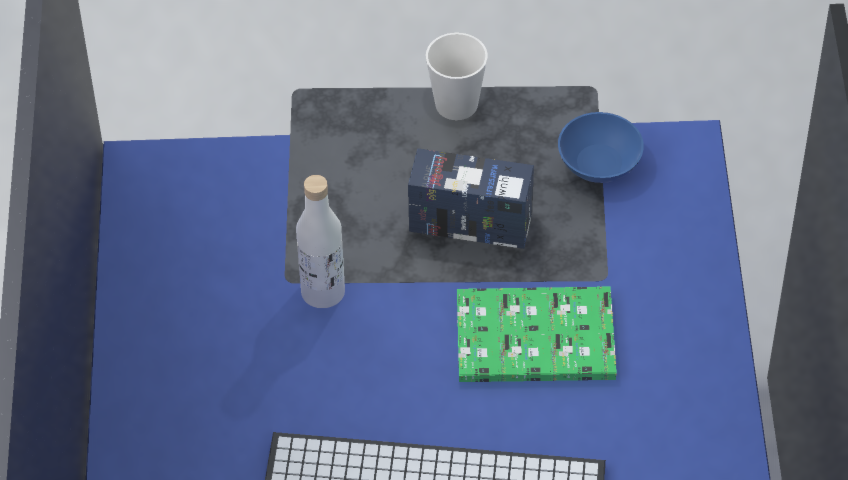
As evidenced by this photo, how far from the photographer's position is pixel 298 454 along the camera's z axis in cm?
330.8

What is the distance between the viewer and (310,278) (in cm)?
342.4

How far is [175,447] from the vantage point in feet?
10.948

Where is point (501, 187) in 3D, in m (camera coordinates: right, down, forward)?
(0.105, -0.071, 3.463)

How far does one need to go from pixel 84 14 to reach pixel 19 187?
73.52 inches

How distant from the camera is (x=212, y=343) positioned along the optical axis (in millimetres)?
3438

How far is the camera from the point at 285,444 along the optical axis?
3318 millimetres

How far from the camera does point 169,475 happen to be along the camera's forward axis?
3.311 m

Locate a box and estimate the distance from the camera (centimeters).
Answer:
[470, 198], 346.5 centimeters

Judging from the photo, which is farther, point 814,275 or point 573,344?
point 814,275

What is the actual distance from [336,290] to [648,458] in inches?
18.95

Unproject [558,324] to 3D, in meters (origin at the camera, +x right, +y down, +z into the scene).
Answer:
(0.180, 0.113, 3.432)

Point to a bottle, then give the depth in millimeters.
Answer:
(320, 247), 3365 millimeters

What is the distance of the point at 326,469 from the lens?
10.805 ft

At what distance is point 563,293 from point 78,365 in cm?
66.1

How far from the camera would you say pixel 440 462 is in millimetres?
3302

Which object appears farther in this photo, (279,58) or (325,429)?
(279,58)

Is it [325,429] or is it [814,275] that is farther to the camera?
[814,275]

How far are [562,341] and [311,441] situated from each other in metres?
0.366
